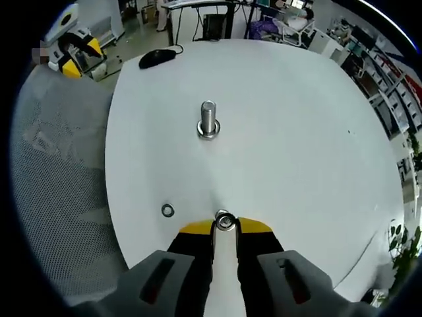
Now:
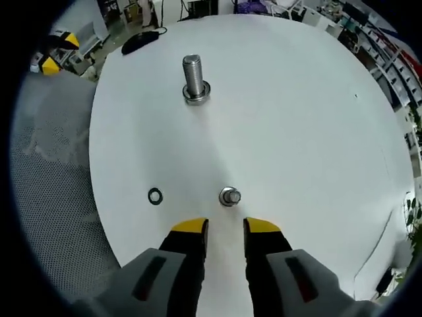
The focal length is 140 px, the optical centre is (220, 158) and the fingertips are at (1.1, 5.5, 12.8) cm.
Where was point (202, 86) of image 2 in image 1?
[213, 126]
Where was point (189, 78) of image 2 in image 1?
[204, 120]
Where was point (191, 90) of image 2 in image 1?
[204, 128]
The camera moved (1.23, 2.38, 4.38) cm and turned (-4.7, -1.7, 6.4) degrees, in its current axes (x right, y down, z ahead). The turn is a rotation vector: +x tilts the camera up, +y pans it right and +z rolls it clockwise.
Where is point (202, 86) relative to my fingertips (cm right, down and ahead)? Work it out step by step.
Match in image 1: (213, 126)
Lens distortion: too large to triangulate
Depth ≈ 15.1 cm
Right of the camera ≈ -2.2 cm
Down from the camera ≈ -8.5 cm
From the fingertips = (right, down, depth) − fingertips = (-2.2, -8.5, 15.1) − (1.1, 5.5, 12.8) = (-3.3, -14.0, 2.3) cm
Between the fingers? no
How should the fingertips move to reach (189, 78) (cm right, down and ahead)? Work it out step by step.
Match in image 1: (204, 120)
Lens distortion: too large to triangulate
Depth ≈ 13.4 cm
Right of the camera ≈ -3.4 cm
Down from the camera ≈ -8.8 cm
From the fingertips = (right, down, depth) − fingertips = (-3.4, -8.8, 13.4) − (1.1, 5.5, 12.8) = (-4.5, -14.3, 0.6) cm
Between the fingers? no
